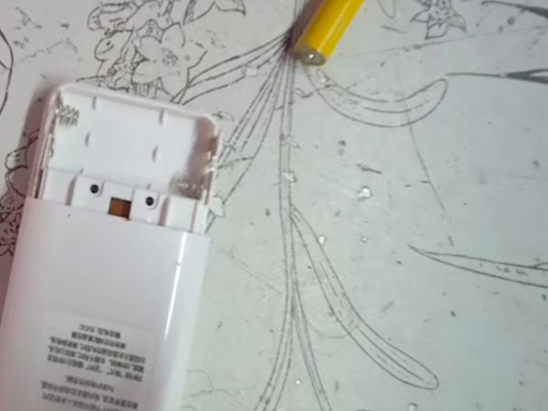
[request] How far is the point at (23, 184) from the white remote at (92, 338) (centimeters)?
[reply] Best guess: 4.9cm.
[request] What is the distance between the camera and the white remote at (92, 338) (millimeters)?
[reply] Maybe 137mm.
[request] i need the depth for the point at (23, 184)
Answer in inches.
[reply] Approximately 5.8in.
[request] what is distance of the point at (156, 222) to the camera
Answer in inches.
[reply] 5.8in.
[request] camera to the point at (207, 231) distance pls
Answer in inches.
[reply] Roughly 6.6in from the viewpoint.
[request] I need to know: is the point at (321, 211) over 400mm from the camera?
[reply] no
